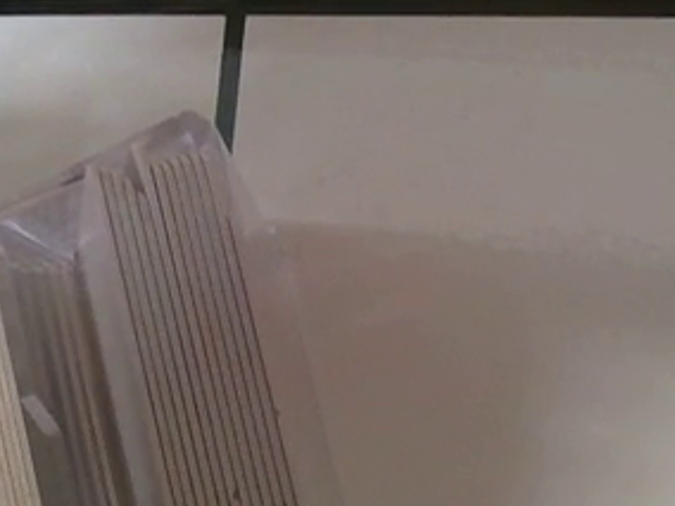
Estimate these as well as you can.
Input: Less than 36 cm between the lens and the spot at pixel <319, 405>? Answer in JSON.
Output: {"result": true}
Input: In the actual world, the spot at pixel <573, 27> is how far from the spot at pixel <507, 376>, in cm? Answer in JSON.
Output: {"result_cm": 5.5}
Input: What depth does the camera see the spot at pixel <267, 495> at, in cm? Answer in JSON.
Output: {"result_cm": 8.9}
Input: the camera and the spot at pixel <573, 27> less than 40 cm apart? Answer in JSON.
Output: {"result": true}
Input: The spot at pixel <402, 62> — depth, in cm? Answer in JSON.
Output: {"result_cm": 15.6}
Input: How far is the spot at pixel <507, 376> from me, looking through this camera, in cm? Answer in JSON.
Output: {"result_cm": 14.7}
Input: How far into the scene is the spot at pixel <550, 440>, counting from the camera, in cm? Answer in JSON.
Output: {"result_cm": 14.4}
